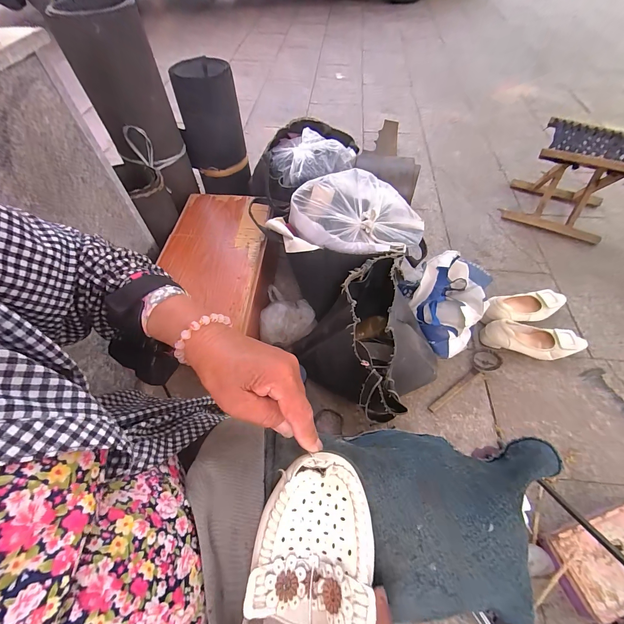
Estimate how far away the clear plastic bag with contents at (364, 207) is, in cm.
70.6
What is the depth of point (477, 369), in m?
0.731
